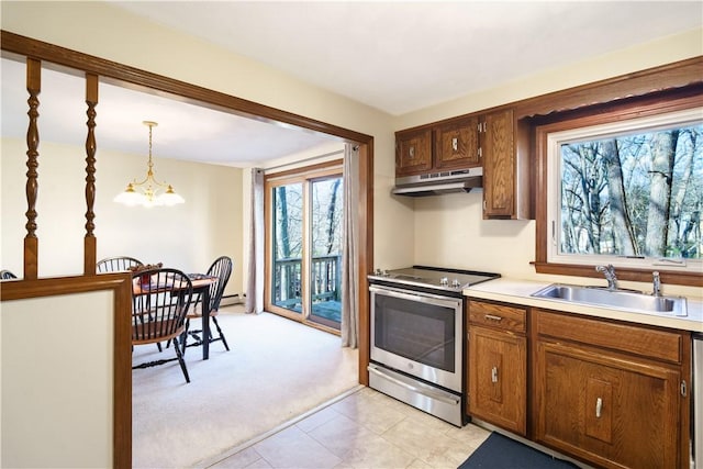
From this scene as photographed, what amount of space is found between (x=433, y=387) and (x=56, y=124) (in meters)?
4.39

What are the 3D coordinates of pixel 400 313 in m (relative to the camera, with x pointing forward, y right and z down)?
(2.70, 0.40, 0.65)

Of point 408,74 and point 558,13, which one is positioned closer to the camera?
point 558,13

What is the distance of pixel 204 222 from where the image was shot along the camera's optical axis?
5414mm

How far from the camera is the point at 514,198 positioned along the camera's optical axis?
2428mm

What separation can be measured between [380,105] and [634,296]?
233 centimetres

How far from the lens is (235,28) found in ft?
5.92

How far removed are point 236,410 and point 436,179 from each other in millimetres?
2431

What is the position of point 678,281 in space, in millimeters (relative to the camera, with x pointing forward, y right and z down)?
(2025, 2006, 290)

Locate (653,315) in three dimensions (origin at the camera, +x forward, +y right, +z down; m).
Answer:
(1.62, 1.48, 0.40)

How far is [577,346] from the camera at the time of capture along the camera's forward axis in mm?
1862

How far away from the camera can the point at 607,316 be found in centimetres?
175

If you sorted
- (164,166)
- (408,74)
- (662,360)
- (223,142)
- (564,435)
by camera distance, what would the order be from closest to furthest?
(662,360), (564,435), (408,74), (223,142), (164,166)

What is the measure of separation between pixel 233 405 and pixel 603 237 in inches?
120

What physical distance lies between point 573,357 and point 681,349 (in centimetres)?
46

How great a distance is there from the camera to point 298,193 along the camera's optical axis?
5.00m

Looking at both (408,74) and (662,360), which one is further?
(408,74)

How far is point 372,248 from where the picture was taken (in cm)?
296

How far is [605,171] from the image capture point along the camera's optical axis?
2381 millimetres

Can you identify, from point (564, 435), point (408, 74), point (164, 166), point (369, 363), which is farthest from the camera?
point (164, 166)

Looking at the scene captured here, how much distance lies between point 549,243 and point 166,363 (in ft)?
11.7

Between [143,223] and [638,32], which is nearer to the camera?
[638,32]

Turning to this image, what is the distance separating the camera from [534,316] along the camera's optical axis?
2.02 metres
